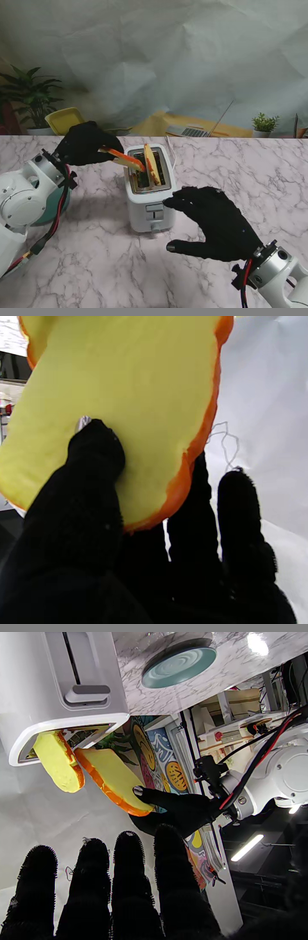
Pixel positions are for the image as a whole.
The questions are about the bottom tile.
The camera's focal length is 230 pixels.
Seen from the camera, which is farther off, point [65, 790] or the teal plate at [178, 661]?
The teal plate at [178, 661]
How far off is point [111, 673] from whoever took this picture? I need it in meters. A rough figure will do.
0.26 m
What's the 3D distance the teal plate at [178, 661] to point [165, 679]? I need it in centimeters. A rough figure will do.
8 cm
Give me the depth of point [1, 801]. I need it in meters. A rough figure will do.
0.81 m
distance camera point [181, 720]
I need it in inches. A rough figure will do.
60 in
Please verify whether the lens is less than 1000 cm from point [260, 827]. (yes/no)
Yes
